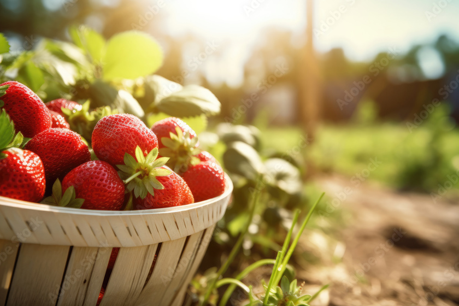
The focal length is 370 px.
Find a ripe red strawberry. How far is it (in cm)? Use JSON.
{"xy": [153, 181], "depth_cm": 18.5}
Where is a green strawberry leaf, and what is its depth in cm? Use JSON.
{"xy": [190, 103], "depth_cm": 24.9}
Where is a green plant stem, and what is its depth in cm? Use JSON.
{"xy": [291, 249], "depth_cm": 19.0}
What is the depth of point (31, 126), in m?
0.20
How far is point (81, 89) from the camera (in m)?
0.27
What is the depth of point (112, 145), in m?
0.20
